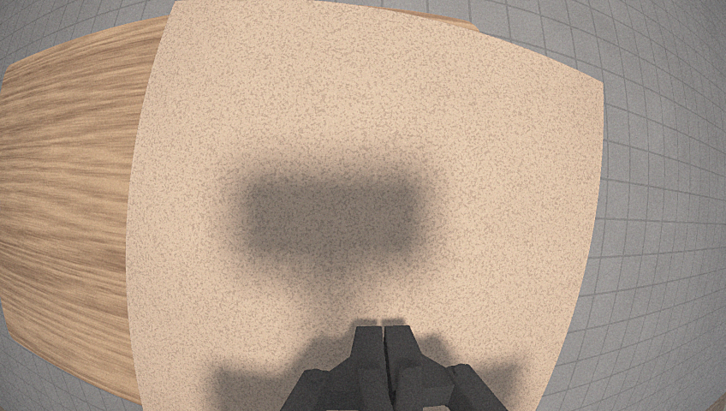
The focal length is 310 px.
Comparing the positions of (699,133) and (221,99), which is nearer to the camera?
(221,99)

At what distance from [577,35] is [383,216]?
0.158m

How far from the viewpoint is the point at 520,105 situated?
0.108 meters

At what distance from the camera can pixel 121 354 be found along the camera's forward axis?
5.14 inches

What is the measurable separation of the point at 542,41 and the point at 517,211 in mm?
99

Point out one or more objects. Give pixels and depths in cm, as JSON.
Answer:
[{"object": "box", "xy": [352, 200], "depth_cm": 10.8}]

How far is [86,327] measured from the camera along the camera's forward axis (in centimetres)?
12.8

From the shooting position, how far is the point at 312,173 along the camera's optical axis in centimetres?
10.6

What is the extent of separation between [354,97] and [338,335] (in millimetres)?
87

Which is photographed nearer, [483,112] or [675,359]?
[483,112]

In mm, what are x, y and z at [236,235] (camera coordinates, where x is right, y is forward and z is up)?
(-46, 106, -11)

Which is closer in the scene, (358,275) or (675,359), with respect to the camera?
(358,275)

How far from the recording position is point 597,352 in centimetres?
14.5

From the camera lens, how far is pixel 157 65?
3.96 inches

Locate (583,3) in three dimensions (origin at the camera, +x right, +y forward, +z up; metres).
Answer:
(0.138, 0.131, 0.126)

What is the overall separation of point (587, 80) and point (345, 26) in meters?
0.111

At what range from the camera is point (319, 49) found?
104 millimetres

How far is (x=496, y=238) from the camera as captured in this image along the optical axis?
0.364 ft
